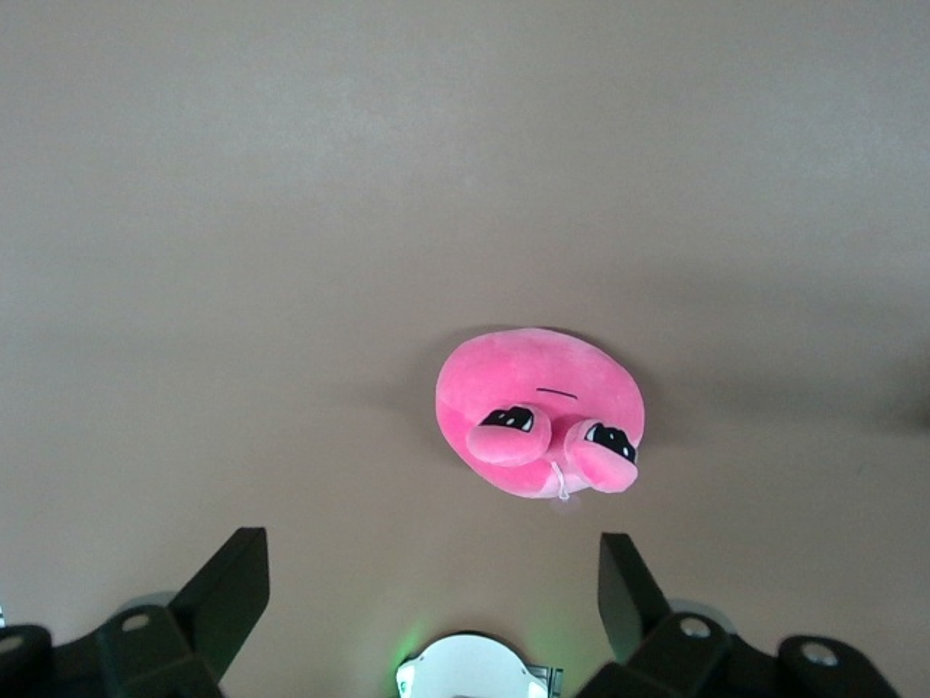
**Find the depth of the pink toy near (544, 415). Roughly is fine.**
424mm

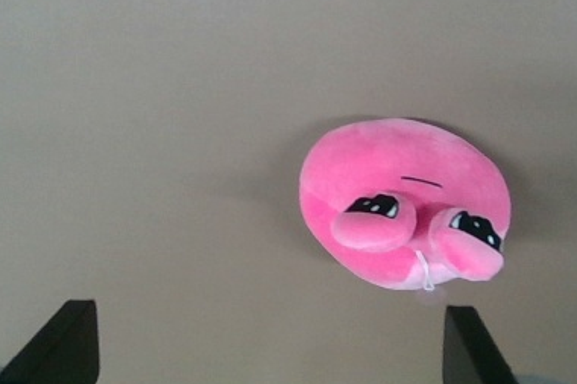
**Find the depth of the pink toy near (403, 201). Roughly is fine.**
444mm

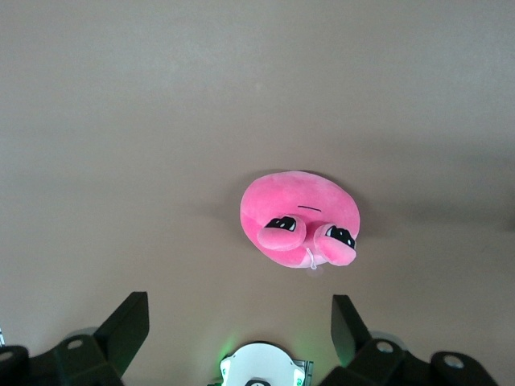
**Find the depth of the pink toy near (298, 216). Roughly is fine.**
425mm

